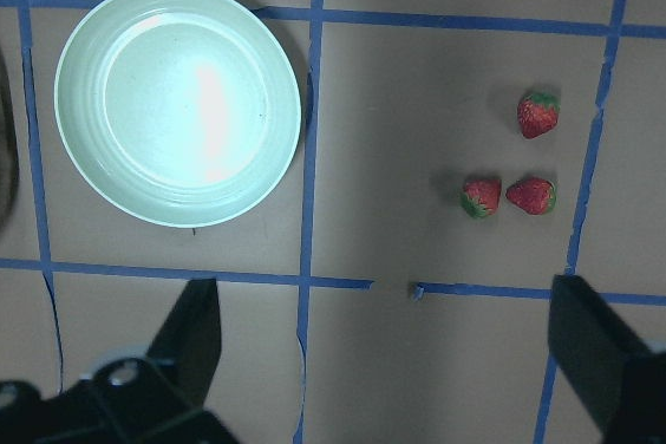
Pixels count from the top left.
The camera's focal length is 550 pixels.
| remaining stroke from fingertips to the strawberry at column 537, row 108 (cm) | 28 |
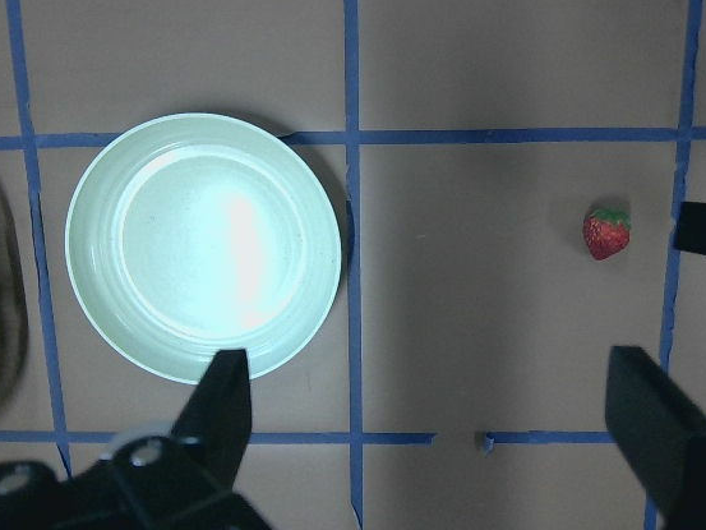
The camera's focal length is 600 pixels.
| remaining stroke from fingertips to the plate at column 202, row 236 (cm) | 28 |
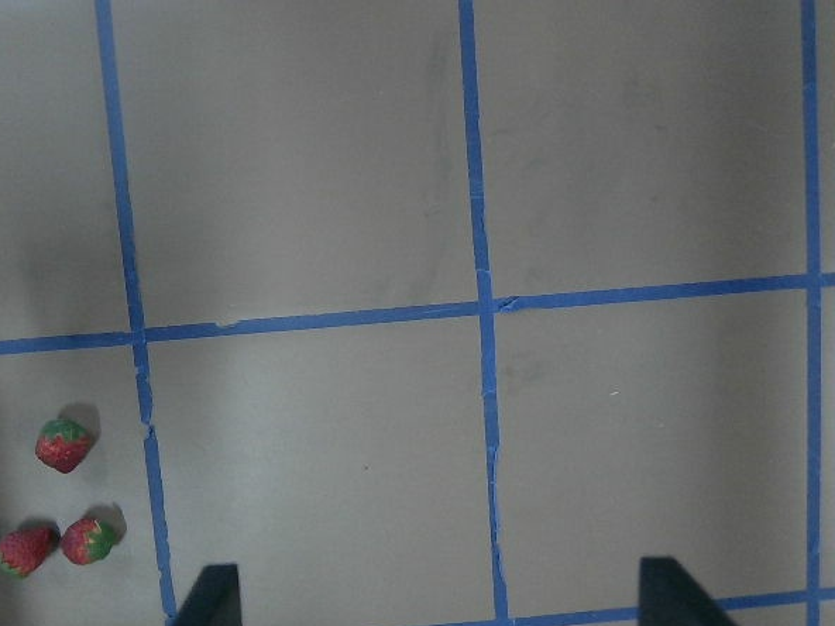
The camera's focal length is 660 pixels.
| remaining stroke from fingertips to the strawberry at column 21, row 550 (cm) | 27 |
